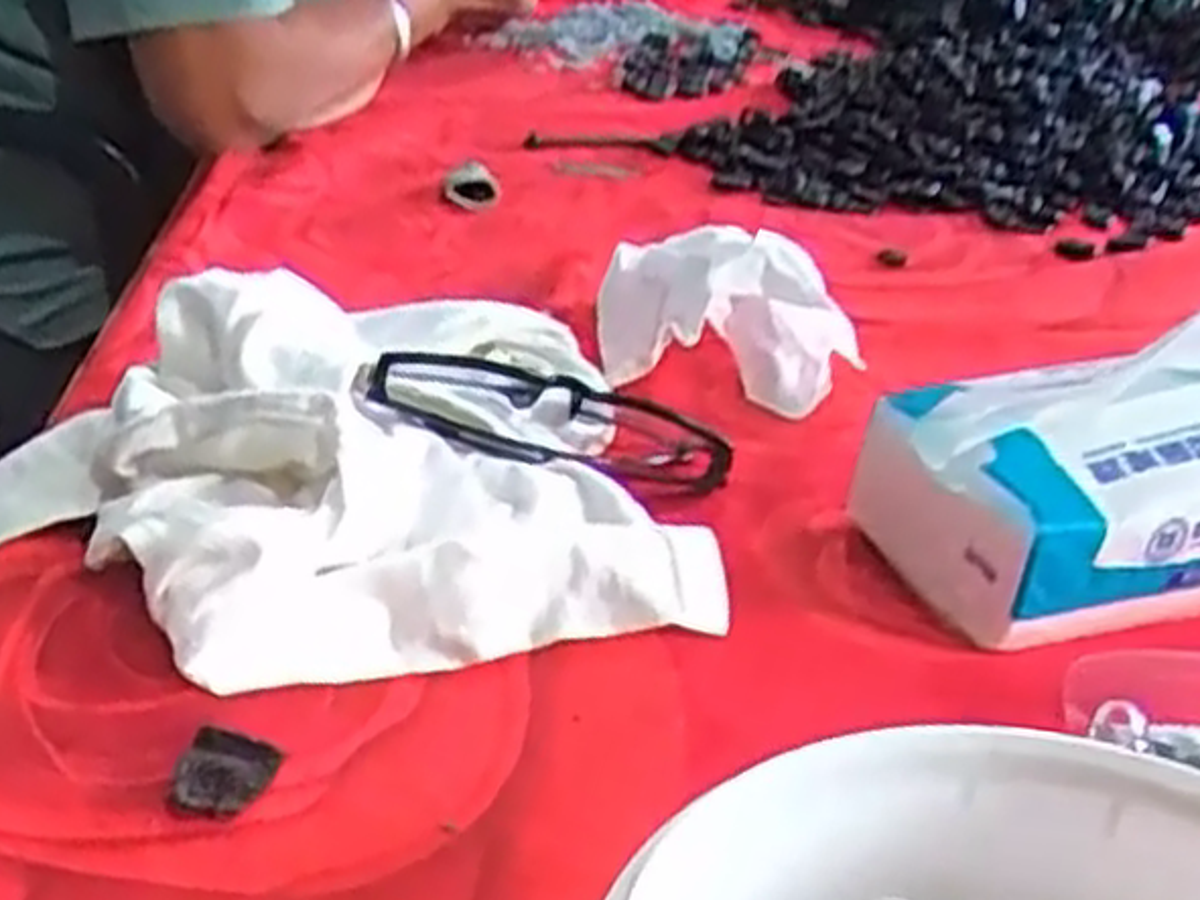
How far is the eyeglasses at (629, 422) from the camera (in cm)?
50.8
